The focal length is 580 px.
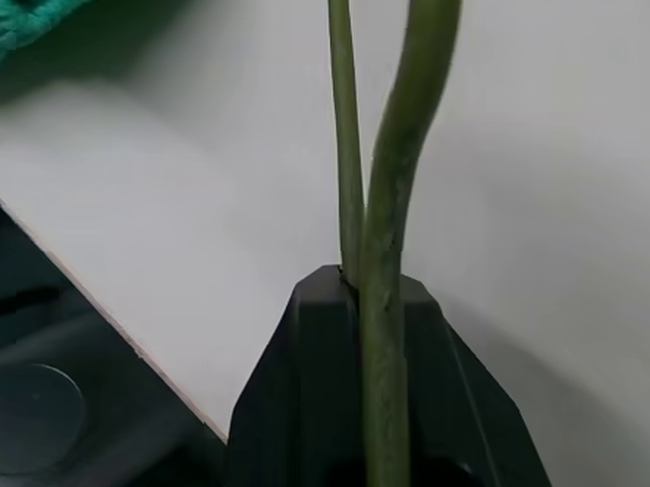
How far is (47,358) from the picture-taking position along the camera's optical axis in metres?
0.298

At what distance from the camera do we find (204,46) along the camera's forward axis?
0.496 ft

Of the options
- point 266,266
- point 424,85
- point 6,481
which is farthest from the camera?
point 6,481

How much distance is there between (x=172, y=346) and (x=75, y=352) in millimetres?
197

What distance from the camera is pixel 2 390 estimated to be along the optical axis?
270 millimetres

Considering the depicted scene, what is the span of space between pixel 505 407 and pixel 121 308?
0.111 m

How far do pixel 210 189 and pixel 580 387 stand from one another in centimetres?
9.5

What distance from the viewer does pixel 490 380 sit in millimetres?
69

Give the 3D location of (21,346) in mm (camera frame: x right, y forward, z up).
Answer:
(-161, 298, -55)

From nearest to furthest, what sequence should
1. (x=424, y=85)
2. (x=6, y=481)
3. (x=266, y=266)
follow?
(x=424, y=85) < (x=266, y=266) < (x=6, y=481)

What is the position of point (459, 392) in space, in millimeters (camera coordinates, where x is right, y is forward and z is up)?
(15, 66, -17)

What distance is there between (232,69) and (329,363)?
10.4 centimetres

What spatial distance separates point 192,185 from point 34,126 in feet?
0.176

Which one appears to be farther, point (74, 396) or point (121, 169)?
point (74, 396)

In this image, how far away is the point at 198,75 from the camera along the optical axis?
0.151 metres

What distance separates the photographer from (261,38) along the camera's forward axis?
0.481 feet

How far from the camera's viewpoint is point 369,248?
0.212ft

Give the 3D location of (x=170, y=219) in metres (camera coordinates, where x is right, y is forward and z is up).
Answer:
(-0.040, 0.149, 0.006)

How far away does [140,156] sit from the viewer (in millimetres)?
153

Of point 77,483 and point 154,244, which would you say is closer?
point 154,244

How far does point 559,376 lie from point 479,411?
61 mm

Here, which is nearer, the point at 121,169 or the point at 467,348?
the point at 467,348

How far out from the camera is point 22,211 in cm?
16.0
